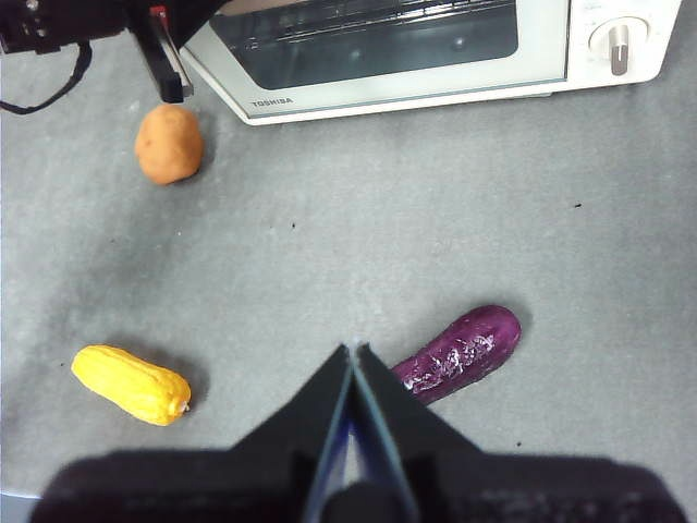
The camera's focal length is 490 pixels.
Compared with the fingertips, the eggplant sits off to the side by 8.4 cm right.
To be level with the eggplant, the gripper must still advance 17.5 cm.
